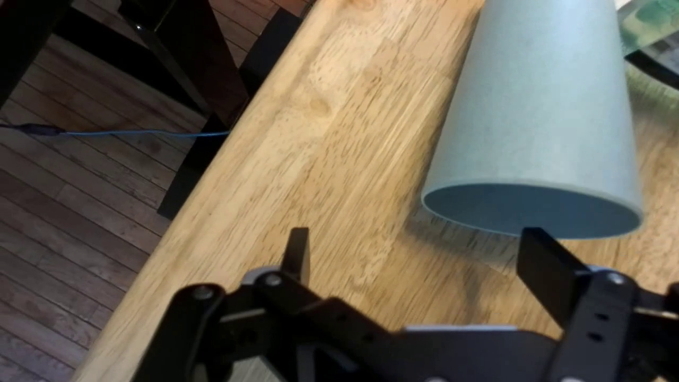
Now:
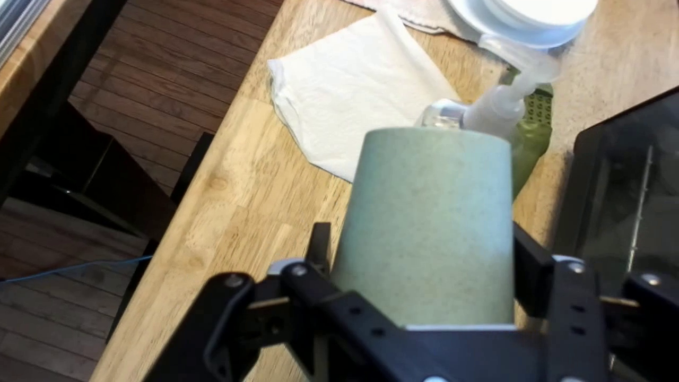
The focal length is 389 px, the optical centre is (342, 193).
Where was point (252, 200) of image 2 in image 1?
[406, 35]
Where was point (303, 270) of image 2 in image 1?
on the gripper
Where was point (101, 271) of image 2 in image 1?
[157, 142]
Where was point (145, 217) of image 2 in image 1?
[212, 86]
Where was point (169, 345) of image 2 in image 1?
on the gripper
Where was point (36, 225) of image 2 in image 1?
[98, 82]
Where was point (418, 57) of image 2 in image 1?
out of view
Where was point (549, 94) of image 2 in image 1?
out of view
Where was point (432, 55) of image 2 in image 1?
out of view
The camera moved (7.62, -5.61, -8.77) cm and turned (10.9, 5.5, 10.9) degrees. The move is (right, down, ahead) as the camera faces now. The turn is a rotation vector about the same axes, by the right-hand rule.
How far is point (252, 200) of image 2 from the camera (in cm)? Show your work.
In image 1: (406, 35)
Lens distortion: small
Corrected for the turn = (406, 35) rotated by (-10.9, -5.5, -10.9) degrees = (344, 111)
Disparity in x = 344 - 252 = 92 px
Pixels from centre = 344 - 342 = 2 px
Depth = (focal length × move right - pixels from centre × move ahead) / disparity = (389 × 7.62 - 2 × (-8.77)) / 92 = (2964.18 - (-17.54)) / 92 = 2981.72 / 92 = 32.4 cm
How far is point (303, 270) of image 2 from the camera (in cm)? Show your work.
In image 1: it moves with the camera, so can't triangulate
Depth ≈ 11.9 cm
